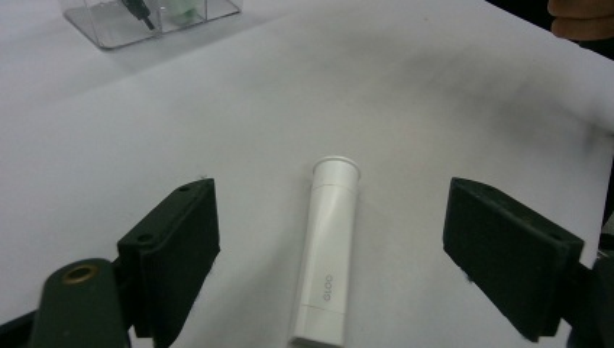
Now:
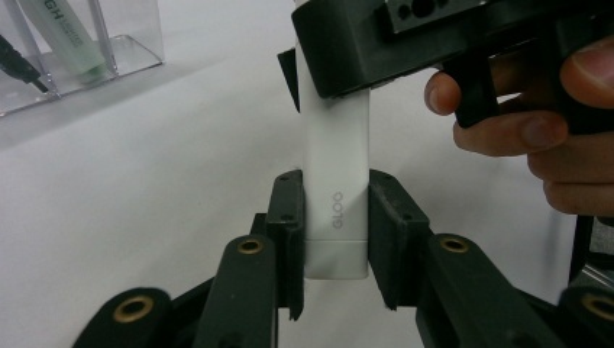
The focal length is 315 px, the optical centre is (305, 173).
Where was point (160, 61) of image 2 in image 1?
[238, 10]
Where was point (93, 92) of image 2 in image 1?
[186, 32]
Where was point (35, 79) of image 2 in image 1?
[146, 16]
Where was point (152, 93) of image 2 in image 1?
[237, 37]
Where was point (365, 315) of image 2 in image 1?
[441, 223]
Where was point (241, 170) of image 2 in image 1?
[324, 106]
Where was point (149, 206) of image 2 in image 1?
[256, 128]
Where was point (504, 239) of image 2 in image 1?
[550, 179]
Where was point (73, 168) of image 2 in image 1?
[187, 94]
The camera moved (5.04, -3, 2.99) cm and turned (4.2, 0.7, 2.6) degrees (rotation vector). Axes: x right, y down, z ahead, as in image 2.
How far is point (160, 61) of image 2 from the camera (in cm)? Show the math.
Same point in image 1: (238, 10)
Lens distortion: small
Corrected for the turn = (238, 10) rotated by (-4.2, -0.7, -2.6) degrees = (230, 41)
Shift in x = 230 − 160 = 70 px
Pixels from centre = 230 − 305 = -75 px
Depth = (focal length × move right − pixels from centre × move ahead) / shift = (315 × 5.04 − (-75) × 2.99) / 70 = (1587.6 − (-224.25)) / 70 = 1811.85 / 70 = 25.9 cm
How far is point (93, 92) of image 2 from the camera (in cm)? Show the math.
Same point in image 1: (186, 32)
Lens distortion: small
Corrected for the turn = (186, 32) rotated by (-4.2, -0.7, -2.6) degrees = (179, 64)
Shift in x = 179 − 93 = 86 px
Pixels from centre = 179 − 305 = -126 px
Depth = (focal length × move right − pixels from centre × move ahead) / shift = (315 × 5.04 − (-126) × 2.99) / 86 = (1587.6 − (-376.74)) / 86 = 1964.34 / 86 = 22.8 cm
